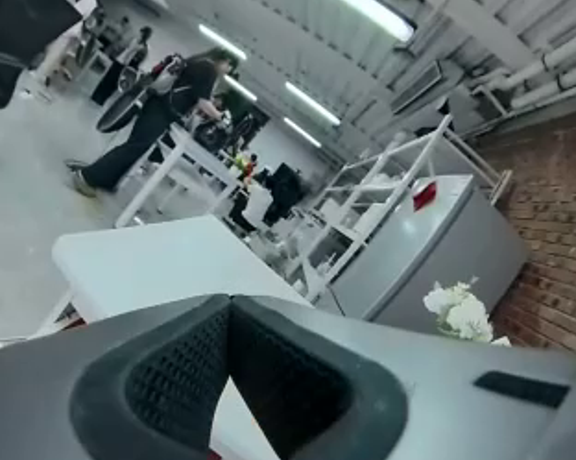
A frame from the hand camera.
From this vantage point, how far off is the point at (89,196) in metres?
1.68 m.
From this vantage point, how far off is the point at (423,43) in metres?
2.30 m.
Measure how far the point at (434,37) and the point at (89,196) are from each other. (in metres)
3.27 m.
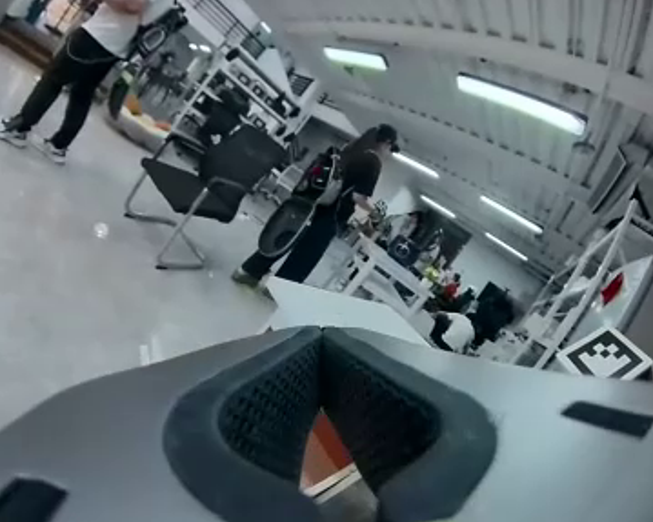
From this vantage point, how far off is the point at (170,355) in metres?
1.08 m.
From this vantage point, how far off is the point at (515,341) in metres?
2.38 m.
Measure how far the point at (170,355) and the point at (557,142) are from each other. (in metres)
3.89 m.
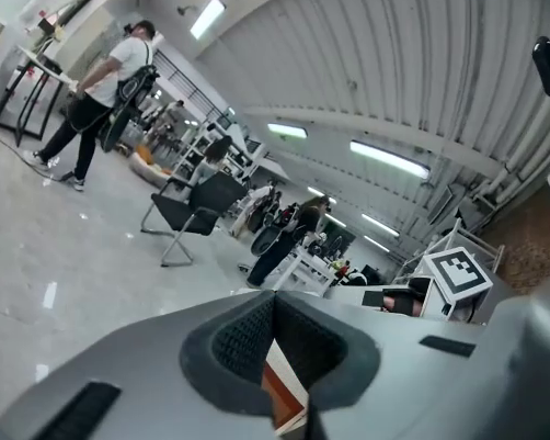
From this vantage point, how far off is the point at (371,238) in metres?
4.76 m.
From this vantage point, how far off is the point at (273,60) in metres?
1.99 m.
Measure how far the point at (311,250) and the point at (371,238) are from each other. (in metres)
3.43 m.
